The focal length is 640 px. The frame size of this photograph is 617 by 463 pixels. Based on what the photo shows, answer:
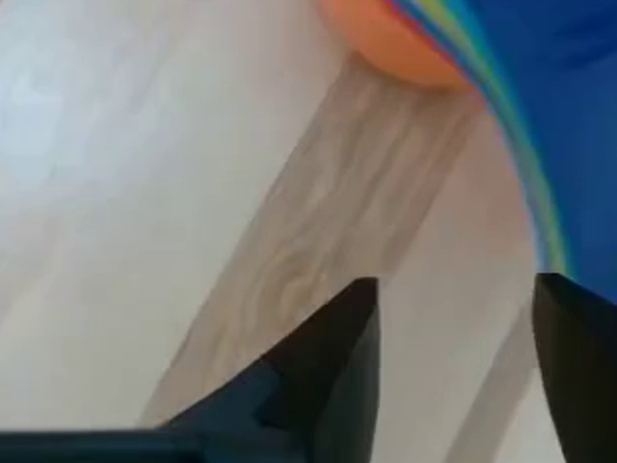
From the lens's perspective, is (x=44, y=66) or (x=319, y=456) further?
(x=44, y=66)

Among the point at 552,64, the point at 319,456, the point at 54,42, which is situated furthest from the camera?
the point at 54,42

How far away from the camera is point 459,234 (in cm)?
19.9

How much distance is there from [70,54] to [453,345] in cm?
13.9

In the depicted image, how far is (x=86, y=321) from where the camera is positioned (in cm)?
18.3

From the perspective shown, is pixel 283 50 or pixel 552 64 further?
pixel 283 50

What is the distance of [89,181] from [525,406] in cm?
14.9

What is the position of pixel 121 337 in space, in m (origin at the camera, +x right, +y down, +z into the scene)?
(-0.050, 0.029, 0.185)

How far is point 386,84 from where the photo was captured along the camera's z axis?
19.3cm

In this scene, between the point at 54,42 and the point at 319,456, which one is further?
the point at 54,42

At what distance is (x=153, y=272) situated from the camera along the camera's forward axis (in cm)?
18.6

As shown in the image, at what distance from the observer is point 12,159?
7.05 inches

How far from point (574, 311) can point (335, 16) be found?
0.423 feet

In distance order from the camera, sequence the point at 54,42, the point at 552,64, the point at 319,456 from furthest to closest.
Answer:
1. the point at 54,42
2. the point at 552,64
3. the point at 319,456

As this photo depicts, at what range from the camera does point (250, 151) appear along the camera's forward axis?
18.8 centimetres

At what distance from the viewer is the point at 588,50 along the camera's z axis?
13.1 centimetres

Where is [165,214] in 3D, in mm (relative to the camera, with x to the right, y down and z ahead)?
(-39, -5, 185)

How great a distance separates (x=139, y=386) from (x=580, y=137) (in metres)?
0.134

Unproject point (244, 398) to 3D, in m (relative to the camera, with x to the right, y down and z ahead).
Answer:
(-0.006, 0.017, 0.067)

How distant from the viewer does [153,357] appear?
18.7 cm

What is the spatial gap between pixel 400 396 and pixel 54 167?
0.119 metres

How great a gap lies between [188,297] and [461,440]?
96mm

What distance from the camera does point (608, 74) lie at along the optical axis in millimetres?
133
